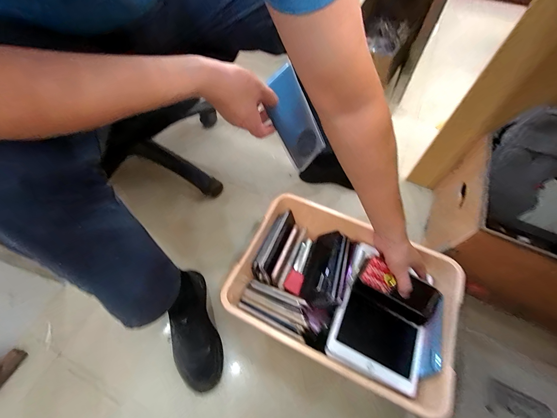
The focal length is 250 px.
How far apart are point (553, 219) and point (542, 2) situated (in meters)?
0.46

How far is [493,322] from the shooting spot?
0.61 m

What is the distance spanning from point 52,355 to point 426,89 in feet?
6.61

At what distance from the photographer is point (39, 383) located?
54.9 centimetres

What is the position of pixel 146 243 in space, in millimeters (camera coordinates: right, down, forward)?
(-228, 60, 441)

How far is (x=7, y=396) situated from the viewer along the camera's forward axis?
21.04 inches

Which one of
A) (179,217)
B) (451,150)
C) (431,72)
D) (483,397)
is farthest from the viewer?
(431,72)

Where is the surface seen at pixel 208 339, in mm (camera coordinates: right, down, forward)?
(-153, 287, 559)

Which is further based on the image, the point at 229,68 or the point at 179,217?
the point at 179,217

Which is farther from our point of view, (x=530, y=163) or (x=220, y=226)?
(x=220, y=226)

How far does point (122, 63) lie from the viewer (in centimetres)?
24.6

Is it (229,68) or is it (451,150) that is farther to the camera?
(451,150)

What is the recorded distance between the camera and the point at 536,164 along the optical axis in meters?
0.58

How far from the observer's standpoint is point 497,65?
0.55m

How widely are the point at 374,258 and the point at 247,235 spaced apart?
1.413 ft

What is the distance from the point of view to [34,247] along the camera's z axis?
0.897 ft

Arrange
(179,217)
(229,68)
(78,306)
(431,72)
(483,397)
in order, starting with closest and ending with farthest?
1. (229,68)
2. (483,397)
3. (78,306)
4. (179,217)
5. (431,72)

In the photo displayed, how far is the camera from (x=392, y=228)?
1.297ft

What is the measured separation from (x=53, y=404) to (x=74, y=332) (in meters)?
0.14

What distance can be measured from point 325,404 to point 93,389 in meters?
0.50

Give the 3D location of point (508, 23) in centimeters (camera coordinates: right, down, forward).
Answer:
(128.3, -103.5, 142.1)

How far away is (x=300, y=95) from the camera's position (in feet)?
1.42

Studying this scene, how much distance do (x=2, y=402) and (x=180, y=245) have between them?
0.47 metres
